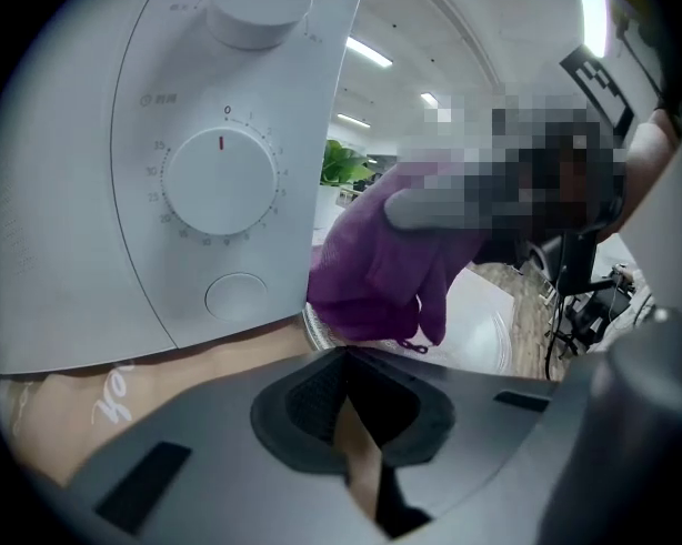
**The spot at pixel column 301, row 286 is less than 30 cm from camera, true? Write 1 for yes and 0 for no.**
1

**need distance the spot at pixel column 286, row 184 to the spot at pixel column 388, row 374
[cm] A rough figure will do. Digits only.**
10

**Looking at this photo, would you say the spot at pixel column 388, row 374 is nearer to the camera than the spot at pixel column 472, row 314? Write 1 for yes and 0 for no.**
1

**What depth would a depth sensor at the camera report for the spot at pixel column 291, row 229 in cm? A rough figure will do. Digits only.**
9

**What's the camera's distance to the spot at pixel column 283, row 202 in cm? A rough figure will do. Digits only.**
8

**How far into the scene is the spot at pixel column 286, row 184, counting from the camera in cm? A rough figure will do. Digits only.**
7

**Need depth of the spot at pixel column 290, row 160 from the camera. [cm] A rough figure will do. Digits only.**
7

